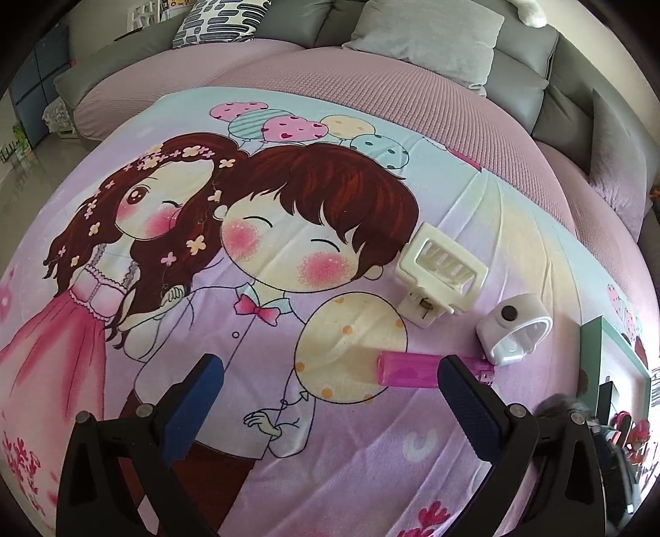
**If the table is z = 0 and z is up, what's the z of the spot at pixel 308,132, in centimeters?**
It's 0.0 centimeters up.

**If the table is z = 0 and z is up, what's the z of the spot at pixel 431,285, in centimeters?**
Its height is 2.4 centimeters.

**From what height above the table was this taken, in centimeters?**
It's 13.3 centimeters up.

